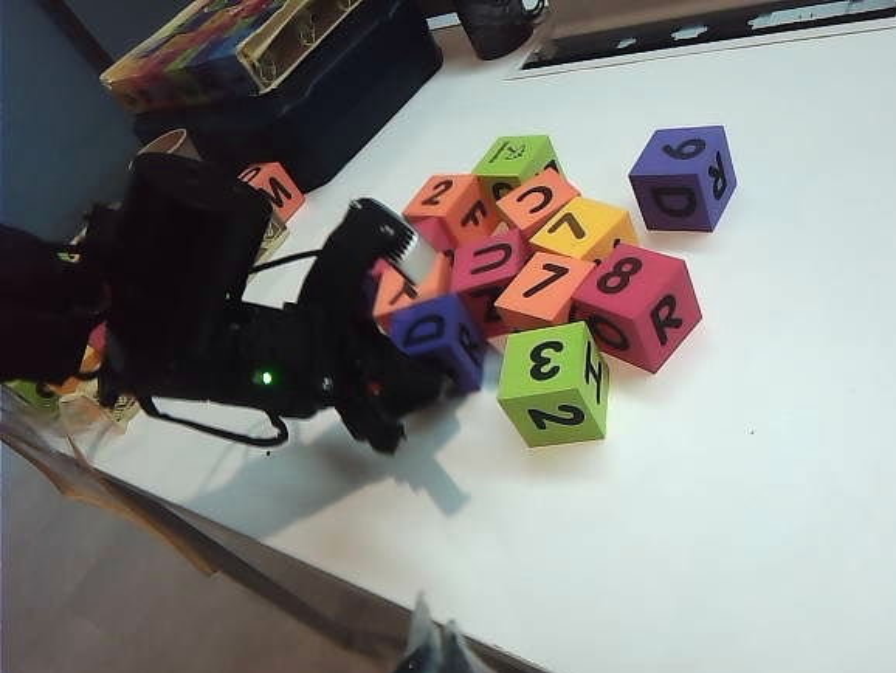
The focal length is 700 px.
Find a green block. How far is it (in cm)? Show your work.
Location: (552, 394)
Edges: (546, 328), (560, 442)
Size in pixels = √((560 − 546)² + (442 − 328)²) = 115 px
Physical size ≈ 6.8 cm
Distance from the camera = focal length × physical size / size in pixels = 700 × 6.8 / 115 = 41.4 cm
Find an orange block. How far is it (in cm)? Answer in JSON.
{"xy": [535, 301], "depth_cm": 43.9}
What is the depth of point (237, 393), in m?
0.362
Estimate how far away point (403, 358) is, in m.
0.435
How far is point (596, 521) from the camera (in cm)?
38.0
